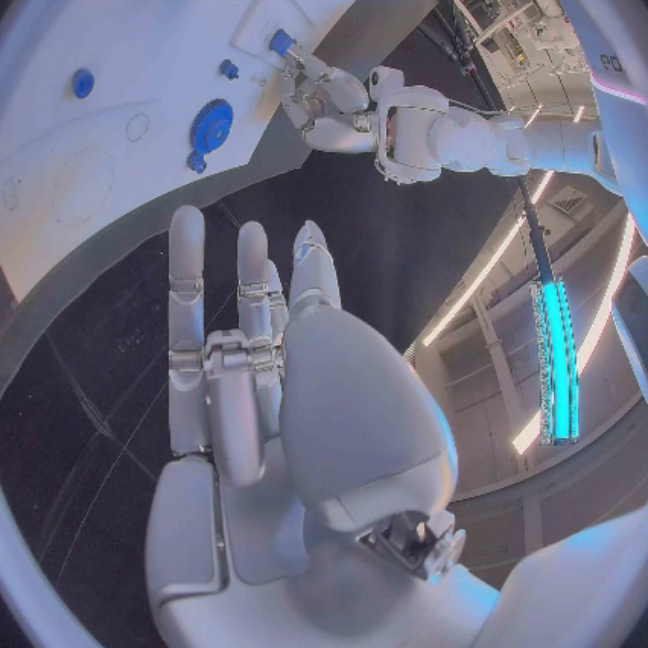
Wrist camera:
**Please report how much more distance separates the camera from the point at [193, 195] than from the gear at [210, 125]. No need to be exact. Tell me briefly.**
The difference in camera distance, the point at [193, 195] minus the gear at [210, 125], is 4 inches.

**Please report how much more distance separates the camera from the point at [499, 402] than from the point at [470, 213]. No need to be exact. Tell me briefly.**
The difference in camera distance, the point at [499, 402] minus the point at [470, 213], is 41 inches.

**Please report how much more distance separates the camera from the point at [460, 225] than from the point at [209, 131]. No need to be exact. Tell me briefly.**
The difference in camera distance, the point at [460, 225] minus the point at [209, 131], is 35 inches.

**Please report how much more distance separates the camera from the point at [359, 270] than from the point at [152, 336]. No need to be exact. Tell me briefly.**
The difference in camera distance, the point at [359, 270] minus the point at [152, 336], is 25 inches.

